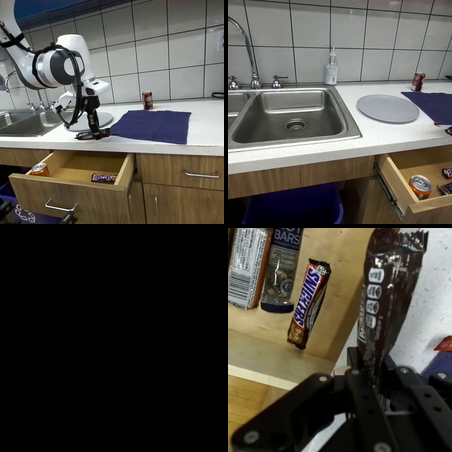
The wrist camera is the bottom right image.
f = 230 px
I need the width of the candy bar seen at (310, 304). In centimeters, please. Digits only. 3.2
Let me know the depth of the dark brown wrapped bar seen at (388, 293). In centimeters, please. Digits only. 11.3
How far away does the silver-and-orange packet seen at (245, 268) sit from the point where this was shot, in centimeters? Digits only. 27.6
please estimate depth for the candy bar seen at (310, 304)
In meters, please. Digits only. 0.294
